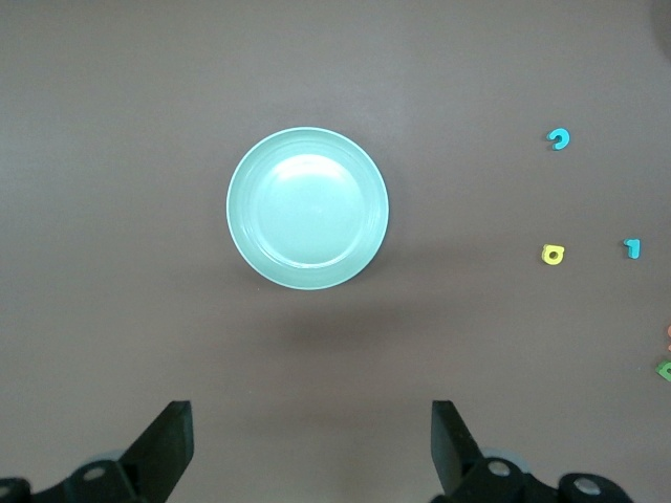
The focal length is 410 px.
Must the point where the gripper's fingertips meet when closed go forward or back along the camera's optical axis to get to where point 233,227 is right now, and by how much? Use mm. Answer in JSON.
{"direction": "forward", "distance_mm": 335}

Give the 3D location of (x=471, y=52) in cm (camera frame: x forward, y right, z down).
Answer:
(48.4, 15.9, -24.4)

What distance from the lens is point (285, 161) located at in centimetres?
50.3

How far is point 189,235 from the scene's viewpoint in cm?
52.8

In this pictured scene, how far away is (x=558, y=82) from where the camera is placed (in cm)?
48.8

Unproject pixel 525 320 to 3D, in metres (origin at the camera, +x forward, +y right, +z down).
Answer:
(0.544, 0.252, 0.086)

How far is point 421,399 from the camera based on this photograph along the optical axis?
0.57 metres

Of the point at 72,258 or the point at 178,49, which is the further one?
the point at 72,258

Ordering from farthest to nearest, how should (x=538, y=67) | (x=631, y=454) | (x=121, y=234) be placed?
(x=631, y=454)
(x=121, y=234)
(x=538, y=67)

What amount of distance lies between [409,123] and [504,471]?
456 mm

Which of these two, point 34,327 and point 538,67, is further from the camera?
point 34,327

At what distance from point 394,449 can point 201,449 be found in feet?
0.92

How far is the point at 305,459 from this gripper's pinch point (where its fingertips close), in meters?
0.48

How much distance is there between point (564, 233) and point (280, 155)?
377 mm

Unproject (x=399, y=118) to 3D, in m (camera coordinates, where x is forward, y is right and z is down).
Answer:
(0.499, 0.075, -0.169)

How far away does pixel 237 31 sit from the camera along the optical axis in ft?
1.58

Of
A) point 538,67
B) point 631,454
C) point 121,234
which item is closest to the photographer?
point 538,67

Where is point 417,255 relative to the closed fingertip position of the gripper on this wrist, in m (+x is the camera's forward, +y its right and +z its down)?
(0.366, 0.113, -0.063)

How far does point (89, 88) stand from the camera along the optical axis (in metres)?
0.50

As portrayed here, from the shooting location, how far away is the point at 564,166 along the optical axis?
0.51 meters

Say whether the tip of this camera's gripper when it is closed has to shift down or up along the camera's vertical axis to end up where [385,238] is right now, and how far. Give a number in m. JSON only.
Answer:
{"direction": "up", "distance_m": 0.085}

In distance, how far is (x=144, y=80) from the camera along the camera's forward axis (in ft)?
1.62

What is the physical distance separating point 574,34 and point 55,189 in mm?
670

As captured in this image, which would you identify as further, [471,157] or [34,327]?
[34,327]

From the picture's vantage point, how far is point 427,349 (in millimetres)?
553

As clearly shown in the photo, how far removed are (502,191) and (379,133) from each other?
6.81 inches

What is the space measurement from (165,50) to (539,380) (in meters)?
0.65
